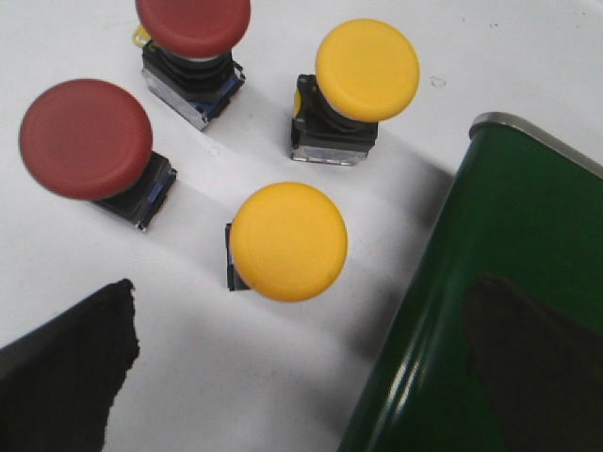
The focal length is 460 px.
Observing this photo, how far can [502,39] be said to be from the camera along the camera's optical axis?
0.881ft

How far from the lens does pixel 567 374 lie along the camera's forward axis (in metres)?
0.072

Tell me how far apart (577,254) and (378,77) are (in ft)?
0.320

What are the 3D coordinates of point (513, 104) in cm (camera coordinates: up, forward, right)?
(5.6, 26.1, 11.9)

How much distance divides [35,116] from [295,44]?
5.54 inches

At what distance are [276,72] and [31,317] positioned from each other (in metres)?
0.159

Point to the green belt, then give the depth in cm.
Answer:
(508, 236), 16.8 cm

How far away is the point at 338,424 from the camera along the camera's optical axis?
0.209 metres

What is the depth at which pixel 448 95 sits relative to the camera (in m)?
0.255

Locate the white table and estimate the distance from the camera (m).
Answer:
(490, 67), 0.263 m

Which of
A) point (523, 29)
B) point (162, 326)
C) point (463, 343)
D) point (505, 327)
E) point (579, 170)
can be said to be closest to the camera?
point (505, 327)

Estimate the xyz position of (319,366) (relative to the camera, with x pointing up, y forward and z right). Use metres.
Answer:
(-0.074, 0.213, 0.008)

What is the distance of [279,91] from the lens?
0.237 m

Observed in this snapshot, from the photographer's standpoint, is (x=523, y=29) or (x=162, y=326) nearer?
(x=162, y=326)

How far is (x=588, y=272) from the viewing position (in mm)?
170

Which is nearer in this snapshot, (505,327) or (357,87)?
(505,327)

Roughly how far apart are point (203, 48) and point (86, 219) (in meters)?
0.101

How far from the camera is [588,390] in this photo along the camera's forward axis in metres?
0.068

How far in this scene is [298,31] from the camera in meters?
0.245
